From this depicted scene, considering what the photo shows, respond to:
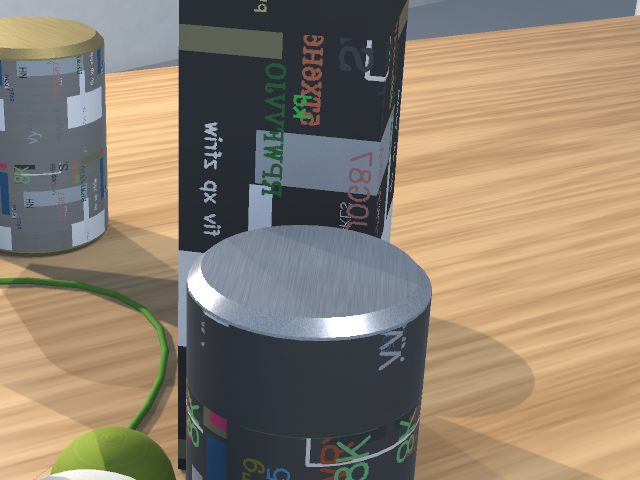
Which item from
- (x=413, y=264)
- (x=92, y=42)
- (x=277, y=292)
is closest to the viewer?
(x=277, y=292)

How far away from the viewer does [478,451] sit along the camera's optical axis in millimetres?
470

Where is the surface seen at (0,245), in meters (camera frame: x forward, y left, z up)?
(0.611, 0.164, -0.003)

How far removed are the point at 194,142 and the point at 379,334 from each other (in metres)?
0.104

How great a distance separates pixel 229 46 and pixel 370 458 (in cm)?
13.7

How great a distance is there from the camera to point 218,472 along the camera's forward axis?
35.6 centimetres

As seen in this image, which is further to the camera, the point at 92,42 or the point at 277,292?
the point at 92,42

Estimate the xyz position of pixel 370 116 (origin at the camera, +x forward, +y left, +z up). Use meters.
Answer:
(0.382, -0.016, 0.040)

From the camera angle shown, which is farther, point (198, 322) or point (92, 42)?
point (92, 42)

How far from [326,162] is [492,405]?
163mm

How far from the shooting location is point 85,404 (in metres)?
0.488

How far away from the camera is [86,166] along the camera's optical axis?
608 mm

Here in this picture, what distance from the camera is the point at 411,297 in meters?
0.345

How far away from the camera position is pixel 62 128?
59.0cm

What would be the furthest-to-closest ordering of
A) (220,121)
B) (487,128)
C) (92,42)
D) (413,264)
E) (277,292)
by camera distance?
1. (487,128)
2. (92,42)
3. (220,121)
4. (413,264)
5. (277,292)

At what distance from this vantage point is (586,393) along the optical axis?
1.693 ft

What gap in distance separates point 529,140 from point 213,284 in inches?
20.66

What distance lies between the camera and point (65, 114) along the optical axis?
23.17 inches

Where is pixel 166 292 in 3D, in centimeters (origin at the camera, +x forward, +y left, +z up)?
(58.6, 7.6, -2.6)

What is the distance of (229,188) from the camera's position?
40.0cm

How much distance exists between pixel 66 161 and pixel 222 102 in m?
0.230

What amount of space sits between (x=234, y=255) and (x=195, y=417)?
50 mm

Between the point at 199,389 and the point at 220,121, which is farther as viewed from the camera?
the point at 220,121
